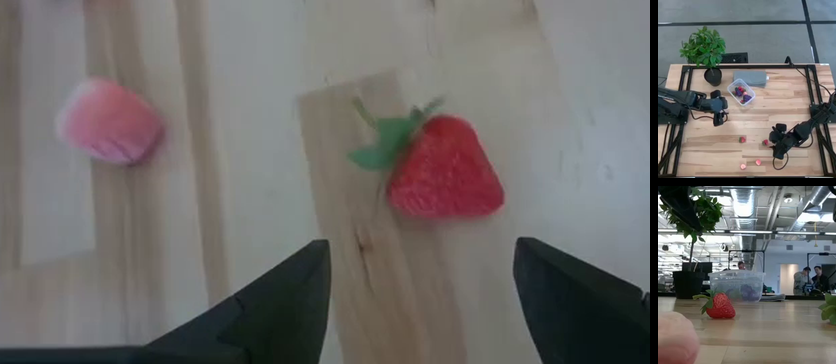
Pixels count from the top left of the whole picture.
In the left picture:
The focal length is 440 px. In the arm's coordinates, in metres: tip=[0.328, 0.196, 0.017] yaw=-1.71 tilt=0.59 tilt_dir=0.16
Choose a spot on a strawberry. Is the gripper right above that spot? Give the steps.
Strawberry: at (442, 176)
Going straight down, the gripper lands at: (436, 257)
Gap right in the picture ≈ 0.004 m
Gap up in the picture ≈ 0.021 m
Picture right, in the arm's axes = (cos(yaw), sin(yaw)) = (cos(-1.71), sin(-1.71)) = (-0.139, -0.990)
Picture up, in the arm's axes = (-sin(yaw), cos(yaw)) = (0.990, -0.139)
Move = gap right × picture right + gap up × picture up = 0.004 × (-0.139, -0.990) + 0.021 × (0.990, -0.139) = (0.020, -0.007) m
New position = tip + move = (0.328, 0.196) + (0.020, -0.007) = (0.348, 0.189) m
Length of the move = √(0.020² + (-0.007)²) = 0.021 m
Lined up (within 0.02 m)? 0.021 ≥ 0.02, so no
